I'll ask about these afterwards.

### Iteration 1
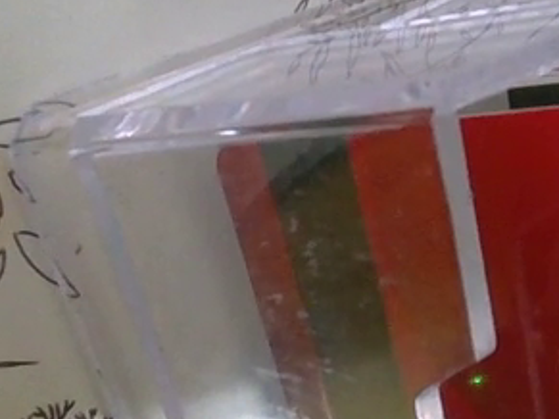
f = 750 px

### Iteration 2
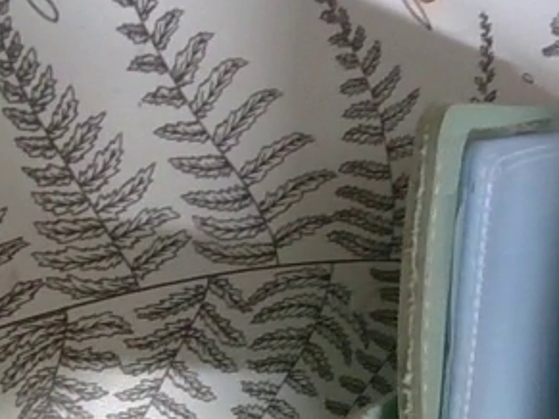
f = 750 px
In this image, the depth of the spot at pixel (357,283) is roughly 137 mm.
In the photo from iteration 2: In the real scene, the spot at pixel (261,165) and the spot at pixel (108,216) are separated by 27 mm, point to point.
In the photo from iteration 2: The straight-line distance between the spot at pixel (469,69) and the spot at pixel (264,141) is 47 mm.
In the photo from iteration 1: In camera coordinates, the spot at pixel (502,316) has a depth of 77 mm.
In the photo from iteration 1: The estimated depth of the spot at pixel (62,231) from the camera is 86 mm.
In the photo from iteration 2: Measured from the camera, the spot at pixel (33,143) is 102 mm away.
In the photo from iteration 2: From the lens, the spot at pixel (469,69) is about 143 mm away.
